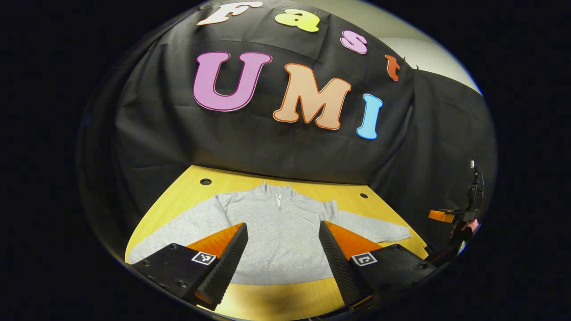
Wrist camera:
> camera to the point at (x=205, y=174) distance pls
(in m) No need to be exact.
0.60 meters
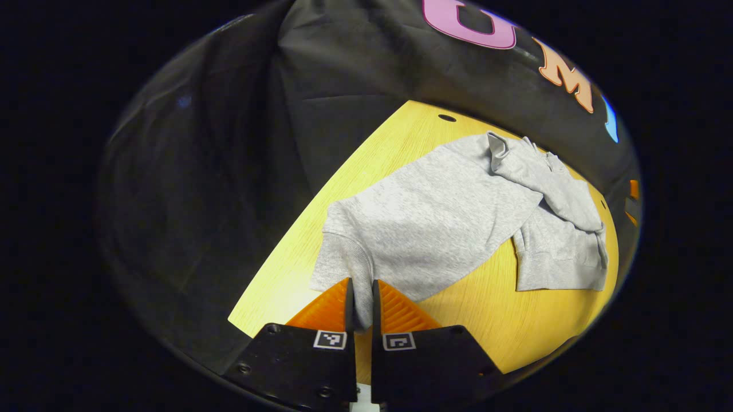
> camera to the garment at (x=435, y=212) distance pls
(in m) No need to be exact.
0.18 meters
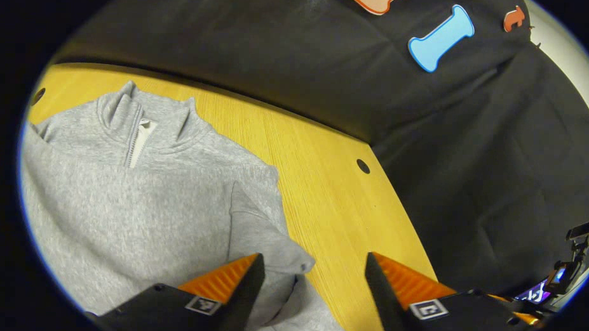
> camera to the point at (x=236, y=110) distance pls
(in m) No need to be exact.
0.36 meters
